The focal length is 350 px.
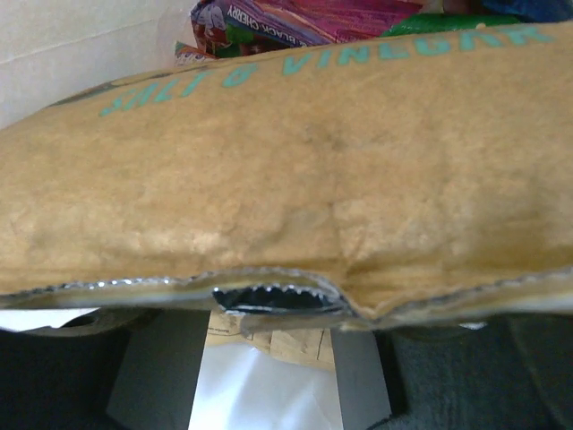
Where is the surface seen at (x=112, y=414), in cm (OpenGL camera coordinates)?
(-3.2, -3.8, -6.5)

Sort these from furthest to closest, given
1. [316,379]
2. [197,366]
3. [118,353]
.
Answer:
[316,379] → [197,366] → [118,353]

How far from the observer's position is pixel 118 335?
0.06m

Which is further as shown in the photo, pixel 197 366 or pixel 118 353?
pixel 197 366

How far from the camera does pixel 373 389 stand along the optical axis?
0.07 m

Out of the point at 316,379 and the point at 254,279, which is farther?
the point at 316,379

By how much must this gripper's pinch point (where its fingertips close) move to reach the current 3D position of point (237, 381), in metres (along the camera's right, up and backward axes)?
(-0.020, -0.076, -0.047)

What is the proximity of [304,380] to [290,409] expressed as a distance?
1.7 cm

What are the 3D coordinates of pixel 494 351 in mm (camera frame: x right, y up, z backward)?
(22, -15, -37)

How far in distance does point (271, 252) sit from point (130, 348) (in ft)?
0.11

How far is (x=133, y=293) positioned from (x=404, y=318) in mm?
53

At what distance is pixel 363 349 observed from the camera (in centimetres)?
8.0

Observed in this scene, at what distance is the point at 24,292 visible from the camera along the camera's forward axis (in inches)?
2.89

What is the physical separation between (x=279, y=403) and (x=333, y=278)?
158 mm

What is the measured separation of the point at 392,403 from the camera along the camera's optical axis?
0.210ft

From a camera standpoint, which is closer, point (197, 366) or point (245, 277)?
point (245, 277)

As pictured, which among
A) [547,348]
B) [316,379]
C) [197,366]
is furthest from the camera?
[316,379]

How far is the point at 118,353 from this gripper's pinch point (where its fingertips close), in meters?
0.09

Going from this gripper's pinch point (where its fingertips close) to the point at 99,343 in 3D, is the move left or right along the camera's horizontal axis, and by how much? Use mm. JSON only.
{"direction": "left", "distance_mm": 24}

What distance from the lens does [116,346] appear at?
62 mm

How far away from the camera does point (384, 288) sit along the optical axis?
0.207ft

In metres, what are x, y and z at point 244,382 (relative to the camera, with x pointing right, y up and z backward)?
(-0.022, -0.096, -0.196)

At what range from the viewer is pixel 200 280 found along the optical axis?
0.07 m

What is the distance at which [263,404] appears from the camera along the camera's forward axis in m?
0.19

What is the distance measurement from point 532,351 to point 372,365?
44 millimetres

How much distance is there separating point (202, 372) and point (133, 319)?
0.14 m

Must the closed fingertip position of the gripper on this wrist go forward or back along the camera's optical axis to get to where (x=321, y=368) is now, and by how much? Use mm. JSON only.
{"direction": "forward", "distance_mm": 47}
